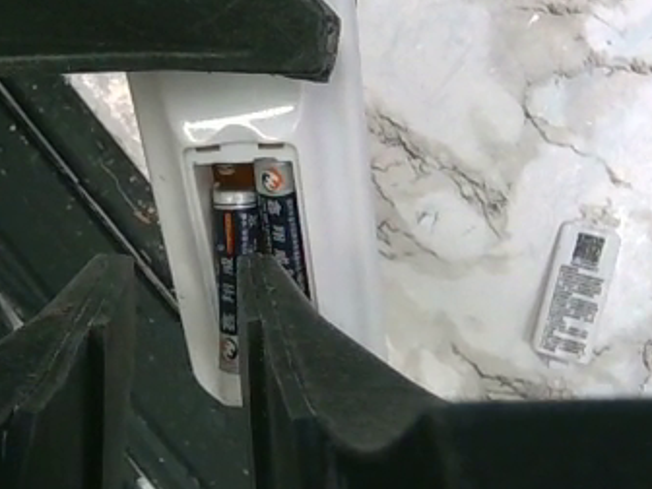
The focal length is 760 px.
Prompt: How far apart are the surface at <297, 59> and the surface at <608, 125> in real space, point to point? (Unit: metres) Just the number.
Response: 0.231

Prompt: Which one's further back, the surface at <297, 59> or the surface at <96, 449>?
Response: surface at <297, 59>

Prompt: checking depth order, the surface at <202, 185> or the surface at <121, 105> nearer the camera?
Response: surface at <202, 185>

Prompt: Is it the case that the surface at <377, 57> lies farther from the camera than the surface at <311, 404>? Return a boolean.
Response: true

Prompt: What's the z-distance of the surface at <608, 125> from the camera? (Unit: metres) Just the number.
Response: 0.329

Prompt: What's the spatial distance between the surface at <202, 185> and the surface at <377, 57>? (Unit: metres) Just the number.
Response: 0.187

